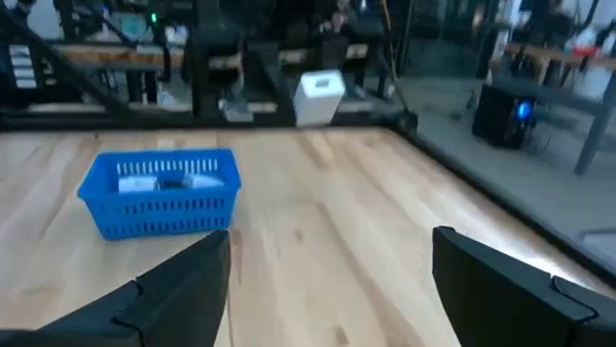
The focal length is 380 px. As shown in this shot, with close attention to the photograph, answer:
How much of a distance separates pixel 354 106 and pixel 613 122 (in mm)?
3536

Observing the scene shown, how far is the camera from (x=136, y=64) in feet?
5.023

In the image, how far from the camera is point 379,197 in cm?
52.0

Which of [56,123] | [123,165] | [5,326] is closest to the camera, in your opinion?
[5,326]

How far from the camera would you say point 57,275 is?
1.090 ft

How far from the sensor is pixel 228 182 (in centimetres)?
43.0

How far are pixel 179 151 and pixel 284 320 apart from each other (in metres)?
0.257

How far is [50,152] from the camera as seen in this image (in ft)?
1.879

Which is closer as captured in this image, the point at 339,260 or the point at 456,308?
the point at 456,308

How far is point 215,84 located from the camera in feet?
1.271

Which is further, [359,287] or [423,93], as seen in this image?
[423,93]

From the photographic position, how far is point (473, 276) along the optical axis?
0.278 ft

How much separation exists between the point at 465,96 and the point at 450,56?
1.817 feet

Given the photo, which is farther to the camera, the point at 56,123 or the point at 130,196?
the point at 56,123

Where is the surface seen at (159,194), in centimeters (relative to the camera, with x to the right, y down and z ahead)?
(-14.4, 2.0, 37.0)

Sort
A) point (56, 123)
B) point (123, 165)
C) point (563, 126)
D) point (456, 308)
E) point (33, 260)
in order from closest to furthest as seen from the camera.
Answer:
point (456, 308) → point (33, 260) → point (123, 165) → point (56, 123) → point (563, 126)

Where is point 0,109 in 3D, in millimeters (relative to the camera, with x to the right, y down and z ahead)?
(-514, -107, 633)

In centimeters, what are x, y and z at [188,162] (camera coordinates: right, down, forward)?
(-14.8, -1.4, 47.5)

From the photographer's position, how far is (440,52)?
4920 mm

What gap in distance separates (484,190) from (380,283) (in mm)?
270

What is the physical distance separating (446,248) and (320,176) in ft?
1.541

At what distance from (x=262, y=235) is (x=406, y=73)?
5.099m

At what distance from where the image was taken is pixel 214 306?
0.090 metres
